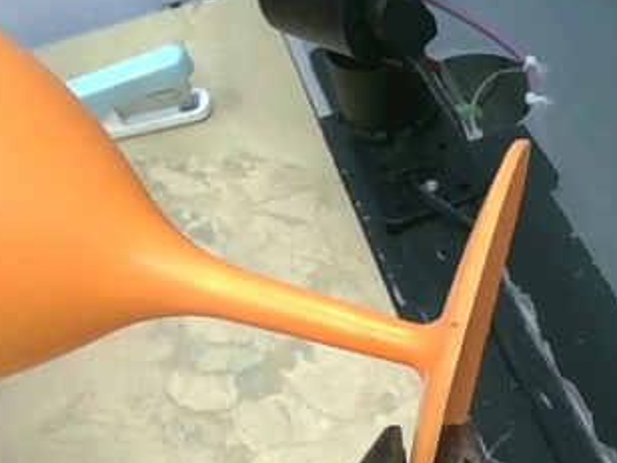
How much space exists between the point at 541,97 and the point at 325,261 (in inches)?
7.40

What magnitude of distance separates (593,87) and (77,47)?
42.9 centimetres

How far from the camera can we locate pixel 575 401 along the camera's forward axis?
1.355ft

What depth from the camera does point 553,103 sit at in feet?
1.866

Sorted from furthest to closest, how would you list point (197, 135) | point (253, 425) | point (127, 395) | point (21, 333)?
point (197, 135) > point (127, 395) > point (253, 425) > point (21, 333)

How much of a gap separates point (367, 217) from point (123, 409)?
0.595 feet

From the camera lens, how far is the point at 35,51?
2.576ft

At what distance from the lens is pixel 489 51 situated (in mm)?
625

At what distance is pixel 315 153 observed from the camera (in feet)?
1.979

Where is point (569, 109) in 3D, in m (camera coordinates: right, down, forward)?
(0.174, -0.082, 0.561)

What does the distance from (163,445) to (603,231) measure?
0.892 feet

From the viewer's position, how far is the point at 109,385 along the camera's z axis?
50.6 centimetres

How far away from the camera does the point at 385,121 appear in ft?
1.823

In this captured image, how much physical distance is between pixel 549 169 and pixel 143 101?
298mm

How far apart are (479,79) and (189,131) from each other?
21.1cm

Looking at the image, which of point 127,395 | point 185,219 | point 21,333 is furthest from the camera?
point 185,219

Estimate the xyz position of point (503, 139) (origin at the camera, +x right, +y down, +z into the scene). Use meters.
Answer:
(0.128, -0.060, 0.555)

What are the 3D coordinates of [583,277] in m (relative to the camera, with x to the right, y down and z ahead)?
(0.154, 0.025, 0.463)

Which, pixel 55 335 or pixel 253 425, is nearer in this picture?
pixel 55 335

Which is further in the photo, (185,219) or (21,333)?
(185,219)

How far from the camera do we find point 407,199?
0.536 meters

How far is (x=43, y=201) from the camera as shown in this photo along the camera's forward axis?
0.145 meters
